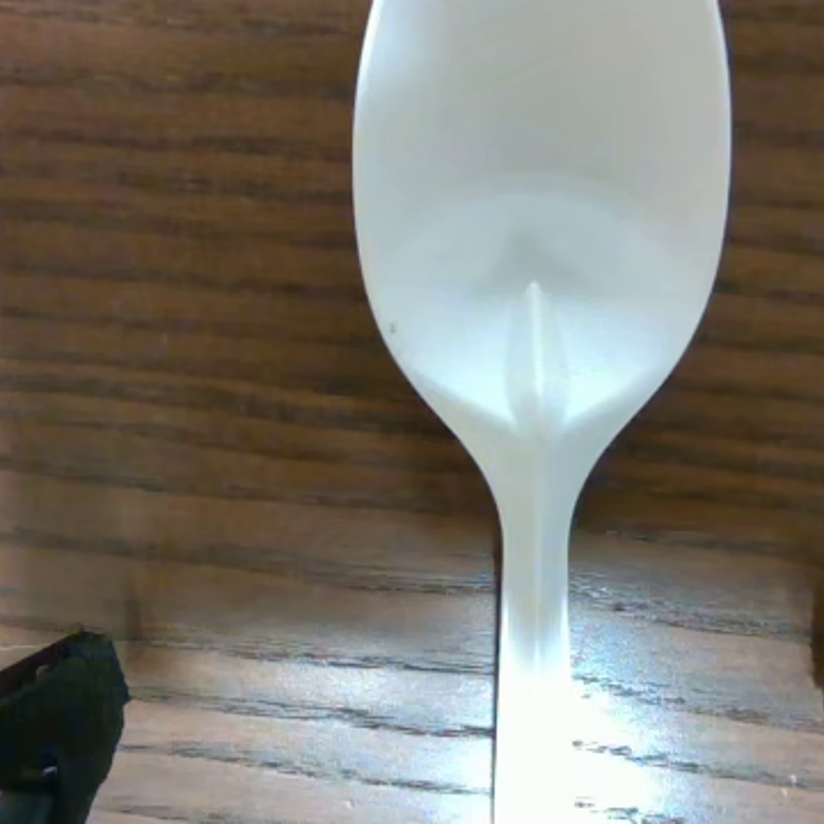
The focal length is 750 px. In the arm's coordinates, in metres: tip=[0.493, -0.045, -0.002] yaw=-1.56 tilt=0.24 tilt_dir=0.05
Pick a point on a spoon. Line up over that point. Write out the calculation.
Spoon: at (543, 104)
Going straight down, the gripper lands at: (458, 651)
Offset right in the picture ~ 0.009 m
Offset up in the picture ~ 0.068 m
Picture right, in the arm's axes = (cos(yaw), sin(yaw)) = (cos(-1.56), sin(-1.56)) = (0.011, -1.000)
Picture up, in the arm's axes = (-sin(yaw), cos(yaw)) = (1.000, 0.011)
Move = offset right * picture right + offset up * picture up = 0.009 * (0.011, -1.000) + 0.068 * (1.000, 0.011) = (0.068, -0.008) m
New position = tip + move = (0.493, -0.045) + (0.068, -0.008) = (0.561, -0.053) m
Distance to move = sqrt(0.068**2 + (-0.008)**2) = 0.068 m
Lined up before moving (within 0.02 m)? 0.068 >= 0.02, so no
